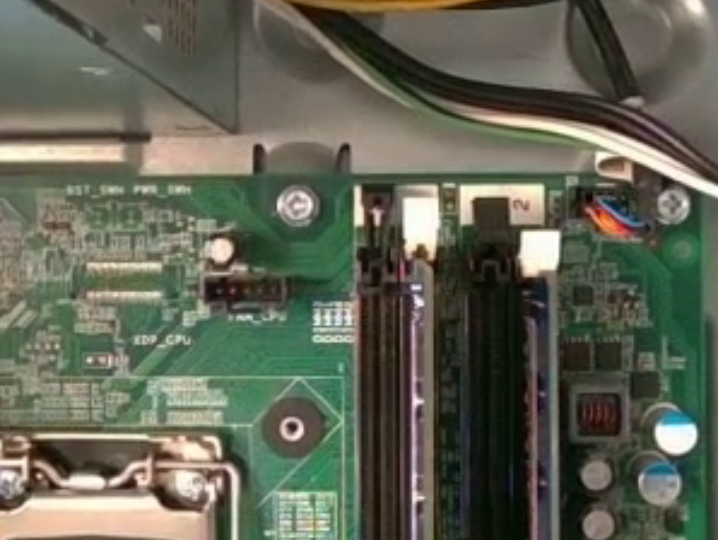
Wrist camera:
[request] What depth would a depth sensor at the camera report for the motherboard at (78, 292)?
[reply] Approx. 18.8 cm.
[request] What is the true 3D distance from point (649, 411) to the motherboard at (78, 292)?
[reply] Approx. 11.3 cm.
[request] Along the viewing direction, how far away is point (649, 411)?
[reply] Approx. 18.2 cm.
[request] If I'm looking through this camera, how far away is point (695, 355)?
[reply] Approx. 18.5 cm.
